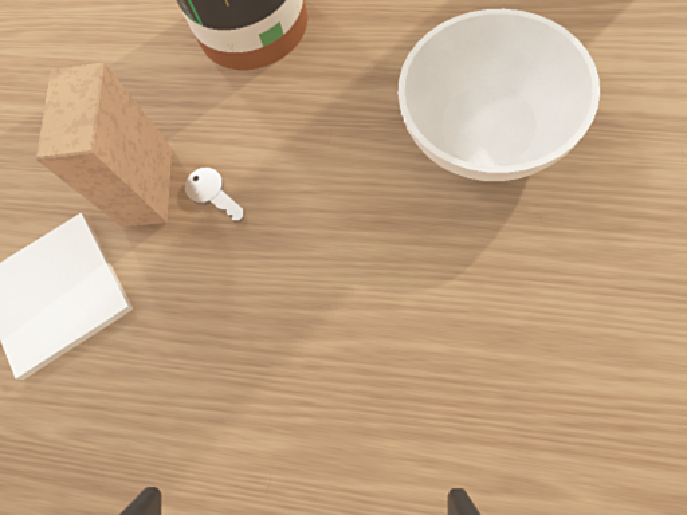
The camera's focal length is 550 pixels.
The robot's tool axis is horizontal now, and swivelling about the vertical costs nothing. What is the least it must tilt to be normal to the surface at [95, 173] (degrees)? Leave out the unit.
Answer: 0
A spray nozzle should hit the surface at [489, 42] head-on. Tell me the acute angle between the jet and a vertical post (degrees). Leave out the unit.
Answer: 64
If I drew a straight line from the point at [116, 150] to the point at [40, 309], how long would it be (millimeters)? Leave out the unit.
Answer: 95
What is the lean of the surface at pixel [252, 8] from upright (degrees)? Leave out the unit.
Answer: 0
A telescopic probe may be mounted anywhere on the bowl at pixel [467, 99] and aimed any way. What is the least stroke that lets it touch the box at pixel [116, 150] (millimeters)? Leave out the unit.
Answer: 125
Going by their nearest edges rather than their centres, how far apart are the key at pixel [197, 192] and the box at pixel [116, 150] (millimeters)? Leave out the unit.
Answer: 10
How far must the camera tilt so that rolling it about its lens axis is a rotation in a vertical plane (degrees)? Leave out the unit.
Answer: 69
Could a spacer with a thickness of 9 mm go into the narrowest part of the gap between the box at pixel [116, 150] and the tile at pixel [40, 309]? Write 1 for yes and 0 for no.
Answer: 1
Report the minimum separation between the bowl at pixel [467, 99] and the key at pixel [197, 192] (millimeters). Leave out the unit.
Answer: 92
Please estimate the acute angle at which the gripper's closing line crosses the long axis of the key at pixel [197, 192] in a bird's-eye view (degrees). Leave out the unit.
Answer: 34
